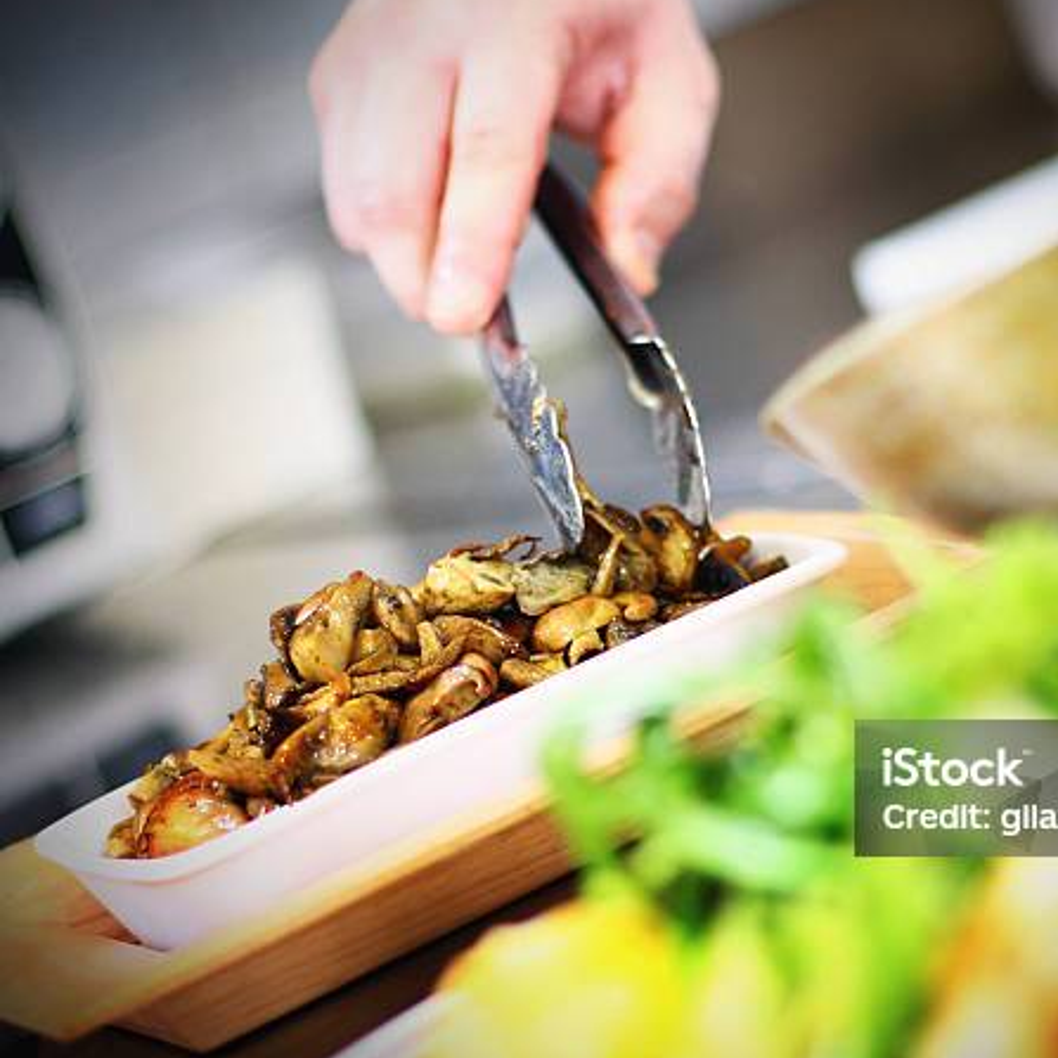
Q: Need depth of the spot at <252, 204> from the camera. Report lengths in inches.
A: 37.1
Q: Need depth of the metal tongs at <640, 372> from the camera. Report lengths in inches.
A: 28.6
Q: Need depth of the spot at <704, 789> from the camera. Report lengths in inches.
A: 20.2
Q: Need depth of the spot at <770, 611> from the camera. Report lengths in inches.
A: 26.6
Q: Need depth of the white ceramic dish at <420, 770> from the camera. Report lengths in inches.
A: 24.3
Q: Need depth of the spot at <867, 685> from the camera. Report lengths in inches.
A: 20.1
